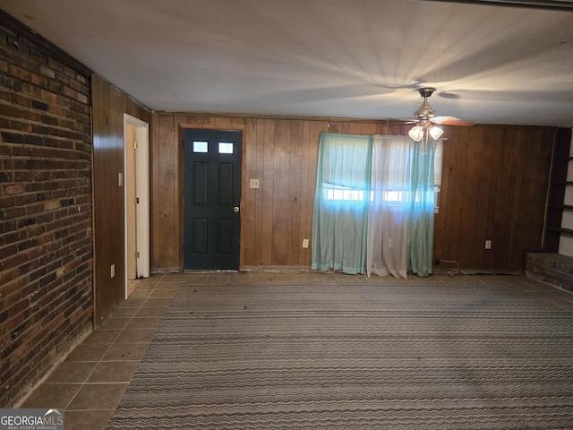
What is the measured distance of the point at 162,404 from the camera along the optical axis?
211 cm

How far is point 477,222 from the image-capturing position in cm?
509

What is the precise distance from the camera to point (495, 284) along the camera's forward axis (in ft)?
15.6

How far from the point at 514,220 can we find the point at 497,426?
3922mm

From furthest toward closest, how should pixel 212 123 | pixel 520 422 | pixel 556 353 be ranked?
pixel 212 123 → pixel 556 353 → pixel 520 422

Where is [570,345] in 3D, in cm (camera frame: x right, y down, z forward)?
(240, 110, 303)

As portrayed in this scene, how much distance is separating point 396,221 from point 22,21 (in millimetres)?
4266

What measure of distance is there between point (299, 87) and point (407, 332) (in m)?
2.34

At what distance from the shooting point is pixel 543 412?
2.14 m

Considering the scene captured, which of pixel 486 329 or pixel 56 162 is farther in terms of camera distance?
pixel 486 329

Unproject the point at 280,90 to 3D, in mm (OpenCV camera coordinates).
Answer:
(-53, -1121, 3248)

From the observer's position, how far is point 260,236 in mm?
4898

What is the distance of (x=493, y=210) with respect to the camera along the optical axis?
5.09 m

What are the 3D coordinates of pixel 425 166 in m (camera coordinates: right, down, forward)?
(1.85, -0.65, 4.78)

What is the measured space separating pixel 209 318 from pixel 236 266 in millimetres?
1568

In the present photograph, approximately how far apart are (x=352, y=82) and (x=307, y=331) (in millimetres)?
2123

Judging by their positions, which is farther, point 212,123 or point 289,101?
point 212,123

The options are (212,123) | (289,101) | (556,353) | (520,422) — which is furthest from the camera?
(212,123)

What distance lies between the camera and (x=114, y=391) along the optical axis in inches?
87.9

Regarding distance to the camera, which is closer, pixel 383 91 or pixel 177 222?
pixel 383 91

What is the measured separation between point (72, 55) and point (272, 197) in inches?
113

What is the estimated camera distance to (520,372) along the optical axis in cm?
257

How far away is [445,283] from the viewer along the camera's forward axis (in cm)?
471
